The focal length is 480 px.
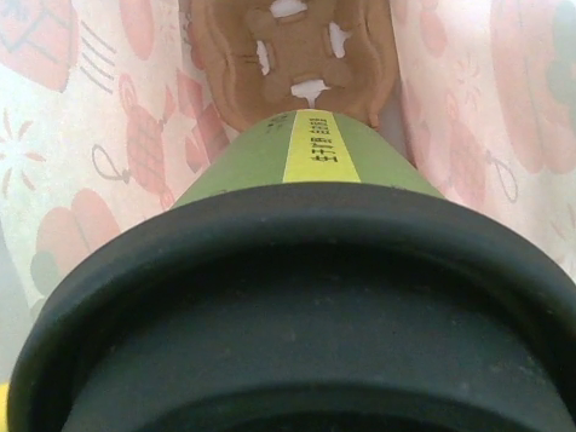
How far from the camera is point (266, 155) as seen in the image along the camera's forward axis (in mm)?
94

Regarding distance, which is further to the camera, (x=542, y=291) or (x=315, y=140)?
(x=315, y=140)

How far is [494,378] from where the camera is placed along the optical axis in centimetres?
4.9

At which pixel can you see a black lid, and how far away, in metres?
(324, 326), 0.049 metres

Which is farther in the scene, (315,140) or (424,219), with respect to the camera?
(315,140)

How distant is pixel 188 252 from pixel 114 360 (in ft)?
0.054

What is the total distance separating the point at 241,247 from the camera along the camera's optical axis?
0.177 feet

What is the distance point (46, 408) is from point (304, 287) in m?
0.046

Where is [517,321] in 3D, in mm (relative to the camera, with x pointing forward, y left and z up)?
(61, -30, -14)

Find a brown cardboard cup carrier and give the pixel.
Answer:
(292,30)

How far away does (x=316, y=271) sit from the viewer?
5.5 centimetres

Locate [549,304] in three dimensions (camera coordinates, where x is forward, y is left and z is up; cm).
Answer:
(5.5, -3.1, -1.1)

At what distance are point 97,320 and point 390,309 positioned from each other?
3.6cm

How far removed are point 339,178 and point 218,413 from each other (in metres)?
0.043

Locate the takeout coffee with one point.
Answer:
(312,163)

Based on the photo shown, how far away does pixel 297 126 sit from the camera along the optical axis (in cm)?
12.1

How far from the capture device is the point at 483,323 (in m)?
0.055

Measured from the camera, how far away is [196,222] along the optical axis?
0.054 m

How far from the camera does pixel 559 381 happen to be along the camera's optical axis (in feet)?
0.220
